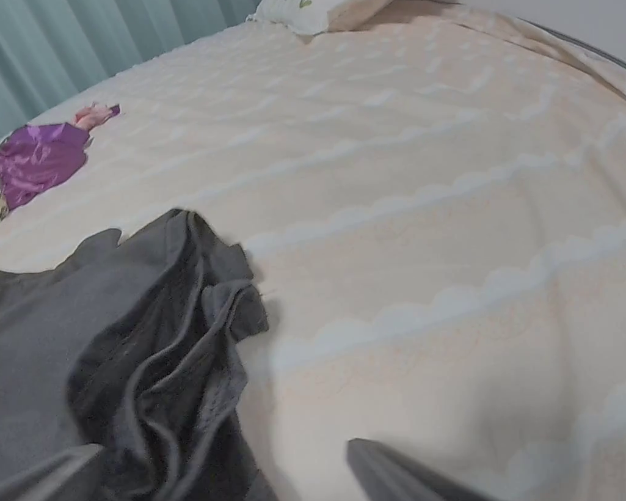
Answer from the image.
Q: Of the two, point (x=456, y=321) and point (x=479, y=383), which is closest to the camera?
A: Point (x=479, y=383) is the nearer one.
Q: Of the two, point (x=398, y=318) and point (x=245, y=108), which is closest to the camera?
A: Point (x=398, y=318) is the nearer one.
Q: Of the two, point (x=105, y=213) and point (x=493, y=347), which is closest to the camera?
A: Point (x=493, y=347) is the nearer one.
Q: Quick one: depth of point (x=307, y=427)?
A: Around 4.5 in.
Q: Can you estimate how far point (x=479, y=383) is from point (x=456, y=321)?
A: 1.2 in or so.
